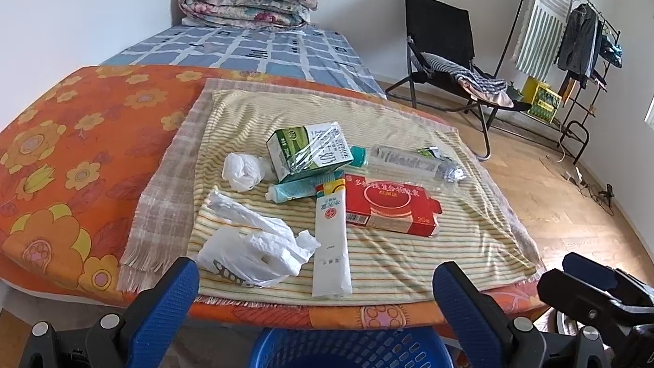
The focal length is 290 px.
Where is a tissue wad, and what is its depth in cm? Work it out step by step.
Pixel: (242, 174)
Endpoints: (245, 191), (249, 154)
Size in the image = √((249 - 245)² + (191 - 154)²) = 37 px
Real size ≈ 4.7 cm
Depth = focal length · real size / size in the image = 290 · 4.7 / 37 = 36.8 cm
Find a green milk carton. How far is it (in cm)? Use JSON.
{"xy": [310, 157], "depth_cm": 37.6}
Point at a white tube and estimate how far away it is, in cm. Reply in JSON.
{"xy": [333, 245], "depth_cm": 30.7}
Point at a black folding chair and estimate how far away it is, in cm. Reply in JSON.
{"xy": [446, 46], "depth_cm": 154.4}
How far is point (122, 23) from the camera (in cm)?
81.0
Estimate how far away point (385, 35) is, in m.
1.807
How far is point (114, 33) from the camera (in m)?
0.774
